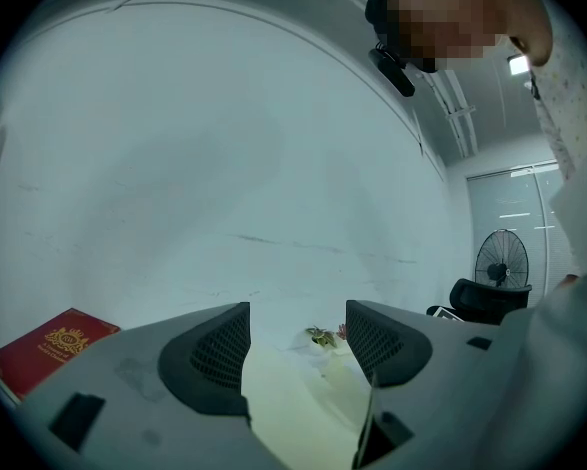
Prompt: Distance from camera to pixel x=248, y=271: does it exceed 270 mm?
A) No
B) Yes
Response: B)

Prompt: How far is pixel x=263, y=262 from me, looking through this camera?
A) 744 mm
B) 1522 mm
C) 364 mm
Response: C)

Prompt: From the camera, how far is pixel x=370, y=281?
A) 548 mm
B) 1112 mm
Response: A)

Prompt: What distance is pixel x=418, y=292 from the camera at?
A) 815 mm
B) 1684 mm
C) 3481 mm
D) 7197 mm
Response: A)

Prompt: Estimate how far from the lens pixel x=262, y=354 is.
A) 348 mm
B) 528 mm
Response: A)

